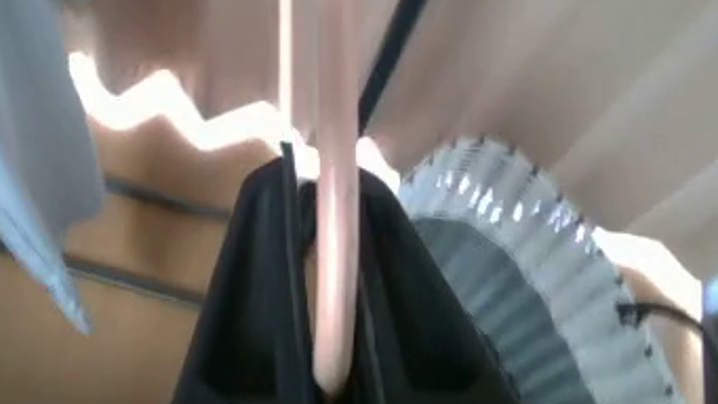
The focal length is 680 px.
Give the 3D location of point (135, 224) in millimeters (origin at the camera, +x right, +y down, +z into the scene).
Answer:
(-364, 36, 1086)

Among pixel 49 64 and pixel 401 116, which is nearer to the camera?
pixel 49 64

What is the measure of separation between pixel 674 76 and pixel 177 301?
760 millimetres

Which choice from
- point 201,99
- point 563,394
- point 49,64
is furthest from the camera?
point 201,99

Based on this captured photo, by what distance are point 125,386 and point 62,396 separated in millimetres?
92

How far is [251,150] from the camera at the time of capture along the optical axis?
1.19 meters

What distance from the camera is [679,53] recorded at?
0.90m

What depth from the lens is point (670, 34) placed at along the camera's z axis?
88.0 cm

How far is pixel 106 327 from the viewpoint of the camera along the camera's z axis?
3.303 feet

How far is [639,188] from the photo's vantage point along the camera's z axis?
114.4cm

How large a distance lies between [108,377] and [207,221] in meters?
0.29

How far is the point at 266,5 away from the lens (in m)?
0.92

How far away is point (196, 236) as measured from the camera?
110.6 centimetres

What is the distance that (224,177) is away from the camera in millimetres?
1160

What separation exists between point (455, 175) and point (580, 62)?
0.26 metres

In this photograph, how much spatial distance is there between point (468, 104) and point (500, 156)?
26.9 centimetres

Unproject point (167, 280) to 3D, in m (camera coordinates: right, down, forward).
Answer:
(-0.305, 0.127, 1.066)

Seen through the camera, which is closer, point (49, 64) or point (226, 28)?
point (49, 64)

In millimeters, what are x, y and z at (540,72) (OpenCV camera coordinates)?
(241, -174, 968)

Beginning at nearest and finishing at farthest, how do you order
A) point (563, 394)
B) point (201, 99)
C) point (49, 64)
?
point (49, 64)
point (563, 394)
point (201, 99)

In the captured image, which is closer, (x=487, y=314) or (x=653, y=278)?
(x=487, y=314)

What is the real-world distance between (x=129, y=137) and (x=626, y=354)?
81.7 centimetres

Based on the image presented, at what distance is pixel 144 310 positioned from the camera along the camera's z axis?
1.03 m
